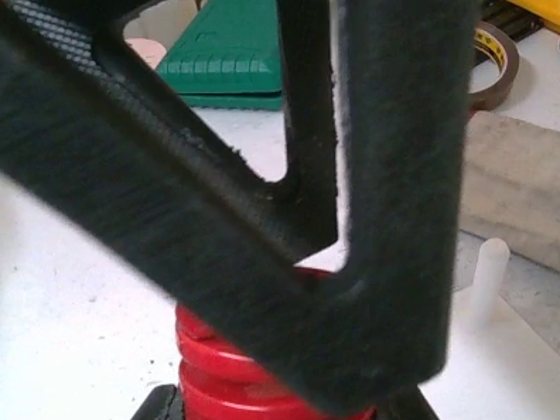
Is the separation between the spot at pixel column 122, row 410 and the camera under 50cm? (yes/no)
yes
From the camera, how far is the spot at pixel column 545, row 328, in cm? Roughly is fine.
Approximately 31cm.
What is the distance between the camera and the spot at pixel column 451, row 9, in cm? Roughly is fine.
Roughly 5cm from the viewpoint.
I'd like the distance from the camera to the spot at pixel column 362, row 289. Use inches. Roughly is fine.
I'd estimate 2in.
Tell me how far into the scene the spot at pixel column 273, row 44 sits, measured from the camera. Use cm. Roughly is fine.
The camera is 48cm from the spot at pixel column 273, row 44.
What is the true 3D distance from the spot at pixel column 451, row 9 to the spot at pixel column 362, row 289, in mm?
My estimate is 28mm.
